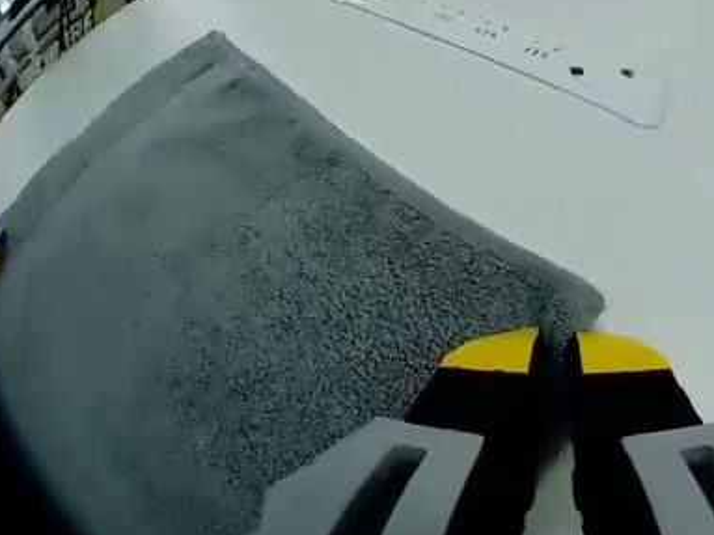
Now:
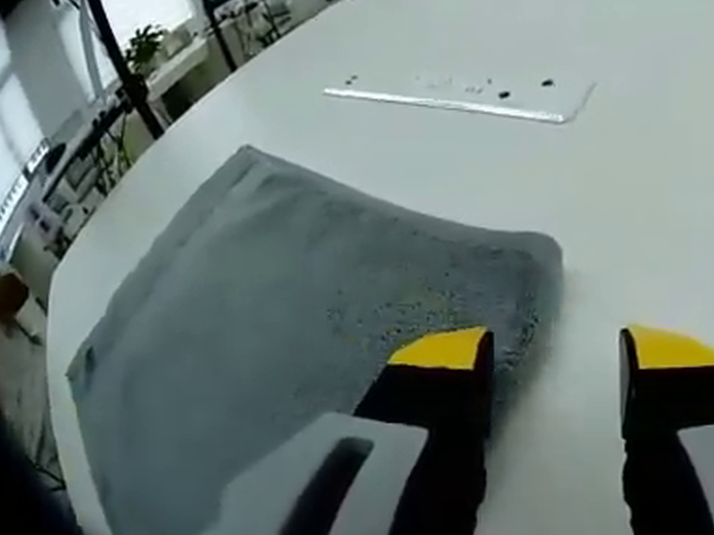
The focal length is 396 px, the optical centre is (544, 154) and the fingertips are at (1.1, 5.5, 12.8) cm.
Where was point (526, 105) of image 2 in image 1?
[595, 89]
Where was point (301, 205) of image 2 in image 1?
[267, 132]
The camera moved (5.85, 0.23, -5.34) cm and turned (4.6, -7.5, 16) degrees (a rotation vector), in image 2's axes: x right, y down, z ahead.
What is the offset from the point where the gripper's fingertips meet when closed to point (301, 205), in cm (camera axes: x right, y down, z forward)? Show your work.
Same point in image 1: (267, 132)
Lens distortion: too large to triangulate
Estimated depth ≈ 23.4 cm
Right of the camera ≈ -16.8 cm
Down from the camera ≈ 3.6 cm
From the fingertips = (right, down, depth) - fingertips = (-16.8, 3.6, 23.4) - (1.1, 5.5, 12.8) = (-17.9, -1.9, 10.6) cm
Between the fingers? no
